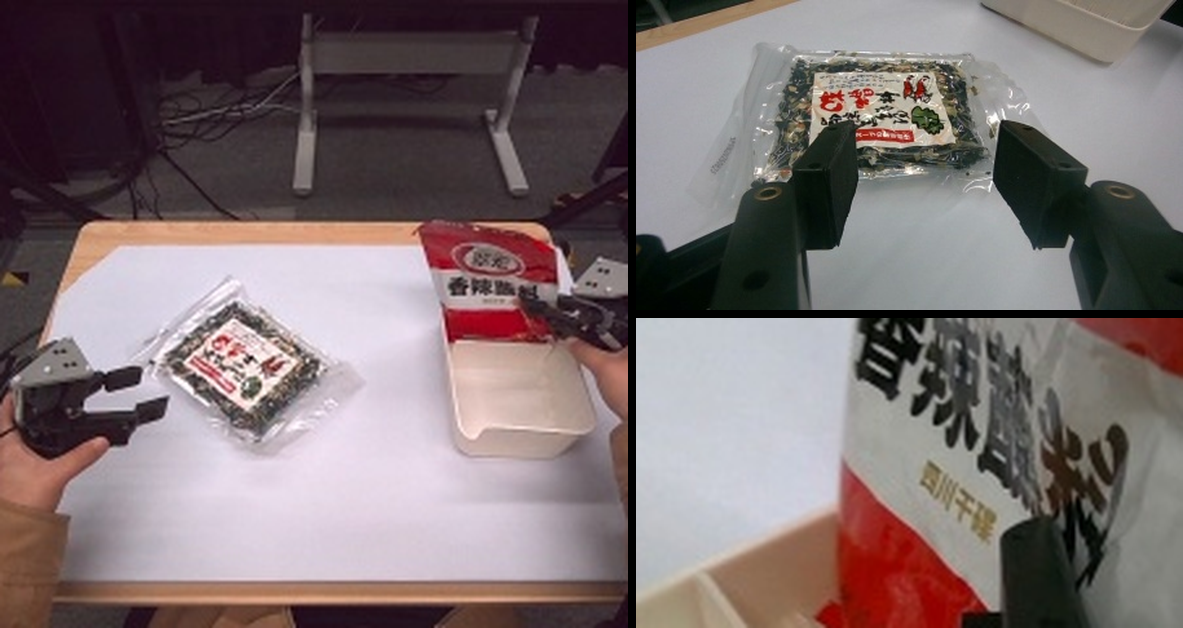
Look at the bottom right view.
the spot at pixel column 761, row 575 z-depth (inches):
7.6
3D dist the spot at pixel column 729, row 319 to the spot at pixel column 761, row 575 (inches):
7.7
closer to camera (the spot at pixel column 789, row 607 vs the spot at pixel column 681, row 518):
spot at pixel column 789, row 607
lens-to-spot at pixel column 729, row 319 distance (inches):
14.0
est. distance the spot at pixel column 681, row 518 to the spot at pixel column 681, row 626 (inches):
3.3
distance from camera to the spot at pixel column 660, row 487 (inches):
10.6
